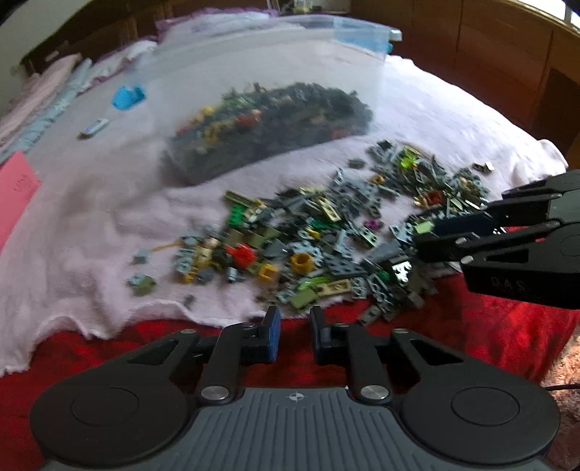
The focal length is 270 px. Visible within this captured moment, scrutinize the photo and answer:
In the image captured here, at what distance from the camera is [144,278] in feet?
0.624

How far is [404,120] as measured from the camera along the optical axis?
13.26 inches

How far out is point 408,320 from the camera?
16.8 cm

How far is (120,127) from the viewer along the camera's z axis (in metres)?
0.414

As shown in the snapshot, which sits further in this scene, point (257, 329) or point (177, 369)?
point (257, 329)

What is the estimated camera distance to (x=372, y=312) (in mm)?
172

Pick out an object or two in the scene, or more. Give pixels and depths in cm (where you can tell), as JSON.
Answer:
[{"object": "pink box", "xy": [15, 188]}, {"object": "small remote", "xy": [94, 128], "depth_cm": 43.5}, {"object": "clear plastic bin", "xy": [363, 73]}]

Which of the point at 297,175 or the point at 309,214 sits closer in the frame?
the point at 309,214

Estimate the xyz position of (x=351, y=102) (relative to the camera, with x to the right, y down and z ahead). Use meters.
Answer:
(0.062, -0.164, 0.270)

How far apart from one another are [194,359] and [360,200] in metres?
0.198

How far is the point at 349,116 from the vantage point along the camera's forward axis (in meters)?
0.284

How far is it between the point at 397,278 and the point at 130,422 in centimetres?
17.7

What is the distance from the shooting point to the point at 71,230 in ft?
0.806

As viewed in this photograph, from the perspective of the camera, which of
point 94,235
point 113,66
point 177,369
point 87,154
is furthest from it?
point 113,66

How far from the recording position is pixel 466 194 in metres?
0.232

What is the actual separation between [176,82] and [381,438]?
25.3 centimetres

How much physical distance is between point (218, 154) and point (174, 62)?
0.362 feet

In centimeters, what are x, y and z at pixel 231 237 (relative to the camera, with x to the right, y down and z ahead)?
(-5.2, -0.9, 21.3)
